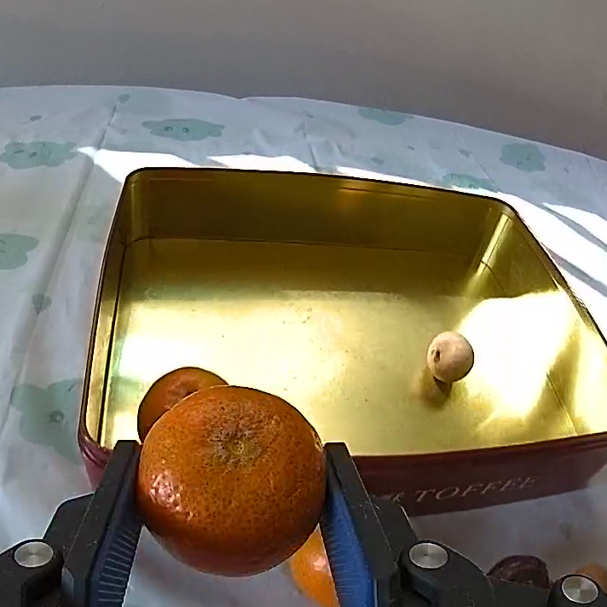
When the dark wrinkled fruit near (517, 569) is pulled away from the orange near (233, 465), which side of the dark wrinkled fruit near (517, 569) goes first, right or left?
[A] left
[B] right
[B] right
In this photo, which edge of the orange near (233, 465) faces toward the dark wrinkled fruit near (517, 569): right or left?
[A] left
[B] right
[B] right
